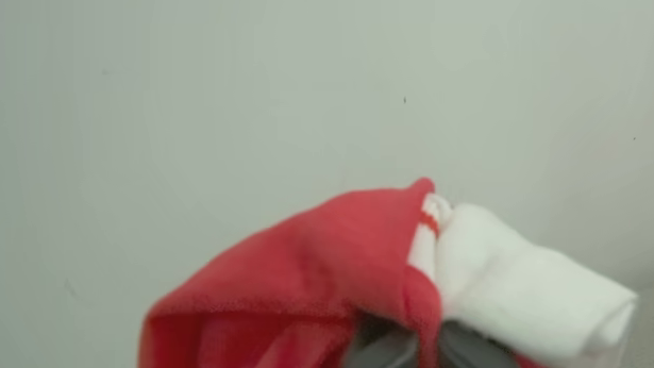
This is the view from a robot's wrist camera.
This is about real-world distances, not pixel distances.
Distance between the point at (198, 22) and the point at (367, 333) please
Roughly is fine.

57 cm

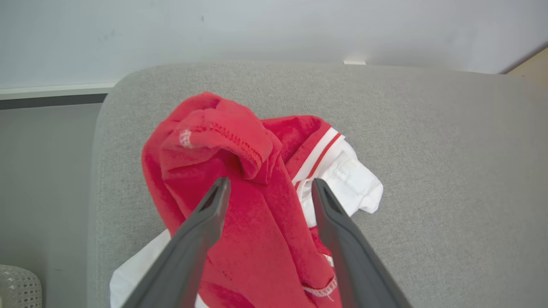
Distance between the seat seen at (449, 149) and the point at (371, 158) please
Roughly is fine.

12 cm

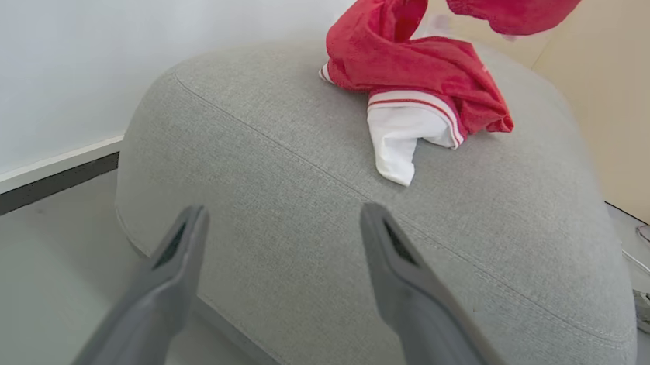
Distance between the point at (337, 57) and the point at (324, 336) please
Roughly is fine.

28 cm

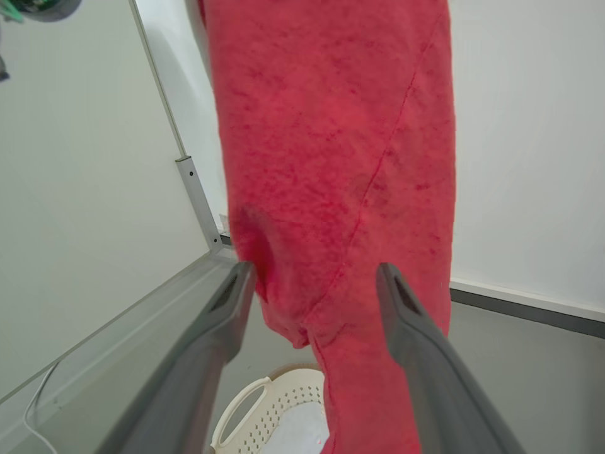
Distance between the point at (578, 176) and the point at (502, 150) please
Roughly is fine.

13 cm

